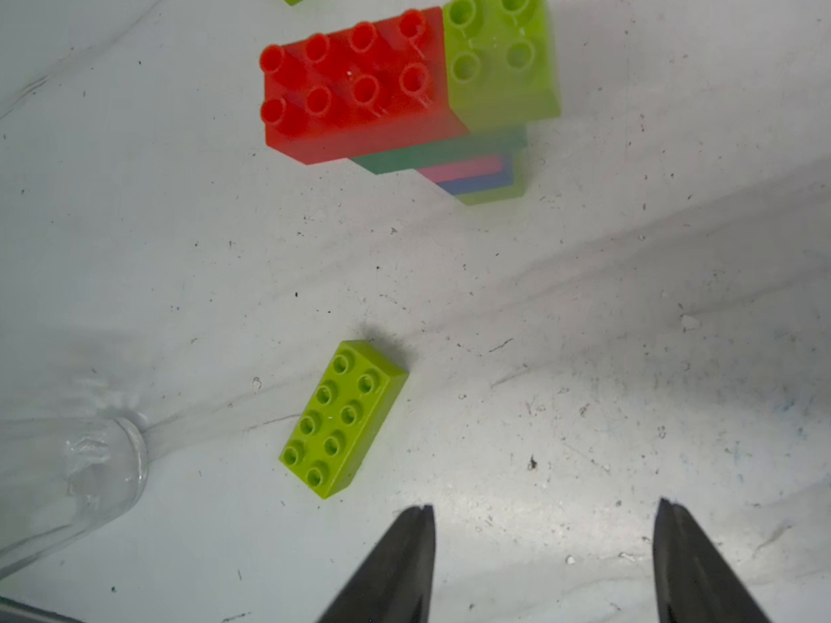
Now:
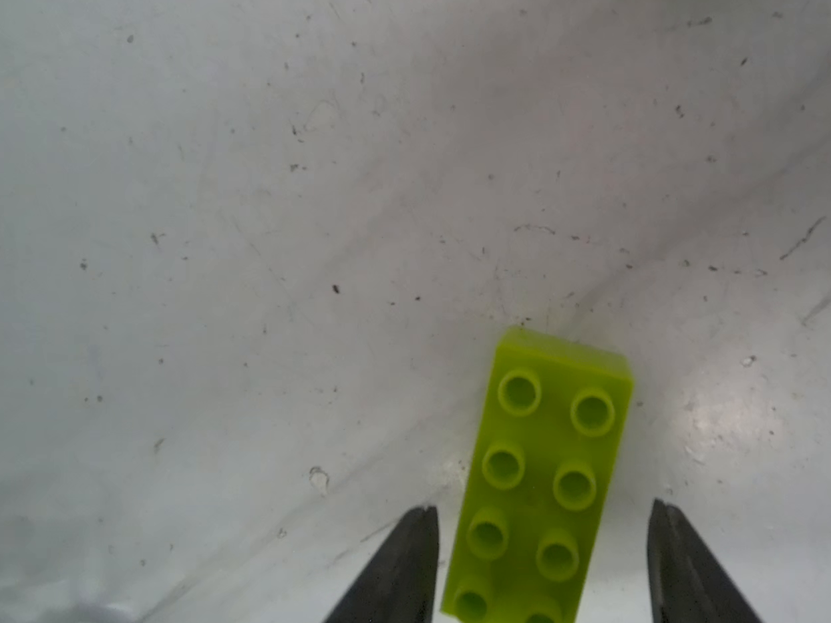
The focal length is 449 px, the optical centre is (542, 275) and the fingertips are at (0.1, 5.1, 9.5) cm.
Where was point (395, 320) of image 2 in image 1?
[315, 318]
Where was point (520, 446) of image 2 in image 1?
[333, 389]
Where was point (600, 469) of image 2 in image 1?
[361, 412]
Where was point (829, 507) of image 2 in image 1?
[479, 487]
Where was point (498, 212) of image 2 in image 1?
[375, 284]
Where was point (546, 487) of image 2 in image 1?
[336, 411]
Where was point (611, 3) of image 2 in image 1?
[451, 209]
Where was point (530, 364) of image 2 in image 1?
[347, 353]
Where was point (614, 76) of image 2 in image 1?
[442, 241]
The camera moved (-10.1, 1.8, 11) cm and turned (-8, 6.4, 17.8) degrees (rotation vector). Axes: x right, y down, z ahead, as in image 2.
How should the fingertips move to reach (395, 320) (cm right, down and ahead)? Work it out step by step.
Same point in image 1: (315, 318)
Lens distortion: small
Without the rotation = (315, 318) rotated by (8, -6.4, -17.8) degrees = (269, 335)
Disparity in x = 269 − 395 = -126 px
Pixels from centre = 269 − 542 = -273 px
Depth = (focal length × move right − pixels from centre × move ahead) ÷ disparity = (449 × (-10.1) − (-273) × 11) ÷ (-126) = (-4534.9 − (-3003)) ÷ (-126) = -1531.9 ÷ (-126) = 12.2 cm
Right of the camera = (x − centre x) × depth ÷ focal length = (395 − 542) × 12.2 ÷ 449 = -4.0 cm
Down from the camera = (y − centre y) × depth ÷ focal length = (320 − 275) × 12.2 ÷ 449 = 1.2 cm
From the fingertips = (right, down, depth) − fingertips = (-4.0, 1.2, 12.2) − (0.1, 5.1, 9.5) = (-4.1, -3.9, 2.7) cm
Between the fingers? no
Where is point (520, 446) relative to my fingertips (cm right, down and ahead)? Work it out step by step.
Same point in image 1: (333, 389)
Lens distortion: small
Without the rotation = (333, 389) rotated by (8, -6.4, -17.8) degrees = (315, 396)
Disparity in x = 315 − 520 = -205 px
Pixels from centre = 315 − 542 = -227 px
Depth = (focal length × move right − pixels from centre × move ahead) ÷ disparity = (449 × (-10.1) − (-227) × 11) ÷ (-205) = (-4534.9 − (-2497)) ÷ (-205) = -2037.9 ÷ (-205) = 9.9 cm
Right of the camera ≈ -0.5 cm
Down from the camera ≈ 3.5 cm
From the fingertips = (right, down, depth) − fingertips = (-0.5, 3.5, 9.9) − (0.1, 5.1, 9.5) = (-0.6, -1.6, 0.4) cm
Between the fingers? maybe
